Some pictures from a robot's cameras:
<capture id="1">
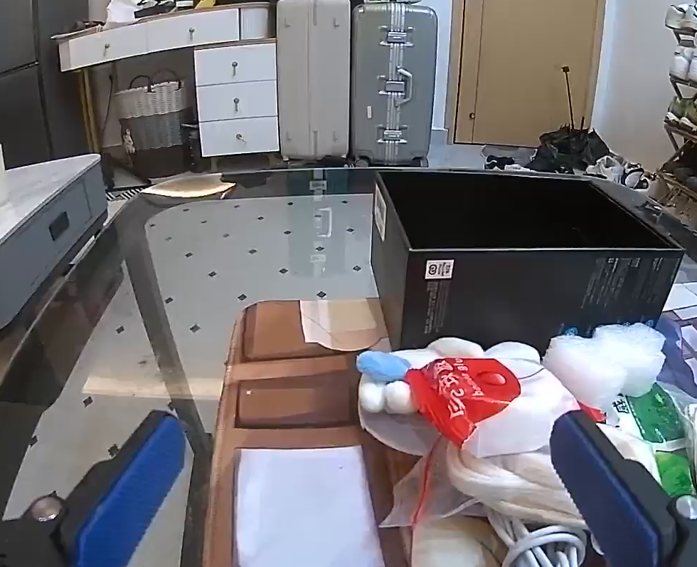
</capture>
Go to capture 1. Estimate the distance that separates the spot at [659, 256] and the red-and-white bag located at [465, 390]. 6.2 inches.
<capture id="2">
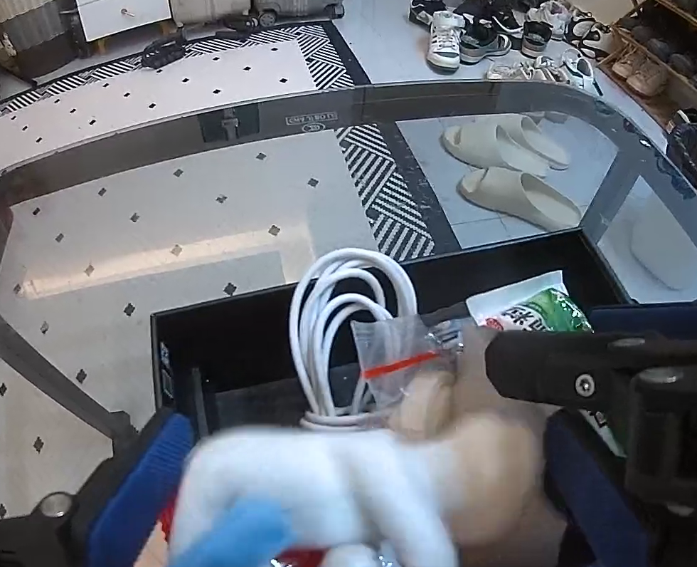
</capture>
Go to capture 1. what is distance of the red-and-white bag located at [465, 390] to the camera 5.9 inches.
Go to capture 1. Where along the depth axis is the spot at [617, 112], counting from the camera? 78.0 inches.
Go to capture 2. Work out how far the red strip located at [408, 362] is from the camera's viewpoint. 4.9 inches.
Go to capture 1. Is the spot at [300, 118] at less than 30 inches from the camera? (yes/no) No.
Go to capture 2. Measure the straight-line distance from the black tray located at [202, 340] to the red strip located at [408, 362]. 3.0 inches.
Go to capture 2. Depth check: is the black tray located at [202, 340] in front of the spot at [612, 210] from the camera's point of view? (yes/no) Yes.
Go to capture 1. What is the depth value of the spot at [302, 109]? 66.7 inches.
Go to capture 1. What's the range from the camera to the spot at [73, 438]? 8.2 inches.
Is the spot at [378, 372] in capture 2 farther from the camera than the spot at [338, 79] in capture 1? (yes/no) No.
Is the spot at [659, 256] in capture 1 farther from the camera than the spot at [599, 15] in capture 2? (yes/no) No.
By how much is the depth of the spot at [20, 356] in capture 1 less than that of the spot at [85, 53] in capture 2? 42.1 inches.
